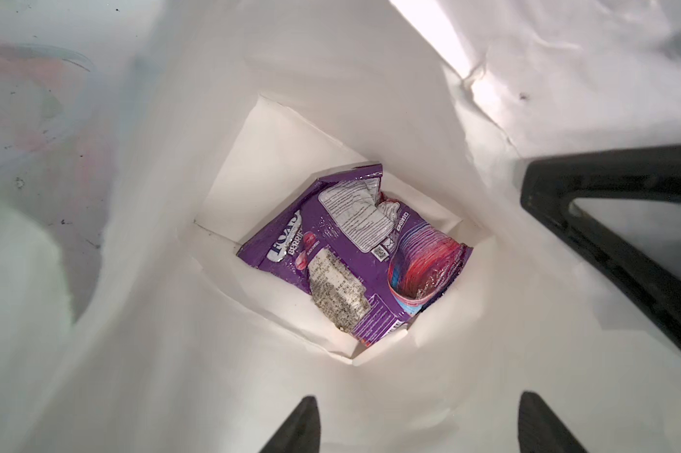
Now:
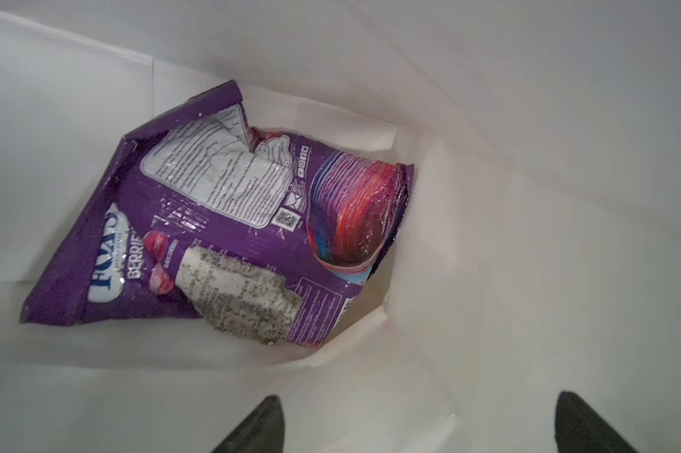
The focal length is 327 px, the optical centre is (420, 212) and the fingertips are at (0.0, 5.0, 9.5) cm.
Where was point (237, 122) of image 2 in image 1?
[375, 187]
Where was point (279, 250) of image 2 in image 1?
[369, 270]
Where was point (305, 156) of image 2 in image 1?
[404, 218]
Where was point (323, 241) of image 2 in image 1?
[396, 275]
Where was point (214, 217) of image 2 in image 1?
[341, 236]
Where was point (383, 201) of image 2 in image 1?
[443, 265]
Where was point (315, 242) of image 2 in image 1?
[391, 274]
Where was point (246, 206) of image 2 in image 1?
[360, 236]
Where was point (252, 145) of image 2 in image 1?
[377, 202]
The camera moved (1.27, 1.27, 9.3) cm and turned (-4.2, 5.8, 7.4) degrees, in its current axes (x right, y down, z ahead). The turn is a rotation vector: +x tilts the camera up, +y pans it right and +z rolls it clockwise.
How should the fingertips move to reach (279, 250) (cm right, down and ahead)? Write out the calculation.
In image 1: (369, 270)
Lens distortion: small
Corrected for the turn = (369, 270) rotated by (4.2, -5.8, -7.4) degrees = (342, 255)
Disparity in x = 342 − 279 = 63 px
Pixels from centre = 342 − 420 = -78 px
Depth = (focal length × move right − pixels from centre × move ahead) ÷ disparity = (327 × 1.27 − (-78) × 9.3) ÷ 63 = (415.29 − (-725.4)) ÷ 63 = 1140.69 ÷ 63 = 18.1 cm
Right of the camera ≈ -7.8 cm
Down from the camera ≈ 1.9 cm
Offset = (right, down, depth) − fingertips = (-7.8, 1.9, 18.1) − (0.0, 5.0, 9.5) = (-7.8, -3.1, 8.6) cm
Would the fingertips close on that exact spot? no
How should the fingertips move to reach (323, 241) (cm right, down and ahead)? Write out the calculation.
In image 1: (396, 275)
Lens distortion: small
Corrected for the turn = (396, 275) rotated by (4.2, -5.8, -7.4) degrees = (370, 256)
Disparity in x = 370 − 323 = 47 px
Pixels from centre = 370 − 420 = -50 px
Depth = (focal length × move right − pixels from centre × move ahead) ÷ disparity = (327 × 1.27 − (-50) × 9.3) ÷ 47 = (415.29 − (-465)) ÷ 47 = 880.29 ÷ 47 = 18.7 cm
Right of the camera ≈ -5.5 cm
Down from the camera ≈ 1.5 cm
Offset = (right, down, depth) − fingertips = (-5.5, 1.5, 18.7) − (0.0, 5.0, 9.5) = (-5.5, -3.5, 9.2) cm
Would the fingertips close on that exact spot? no
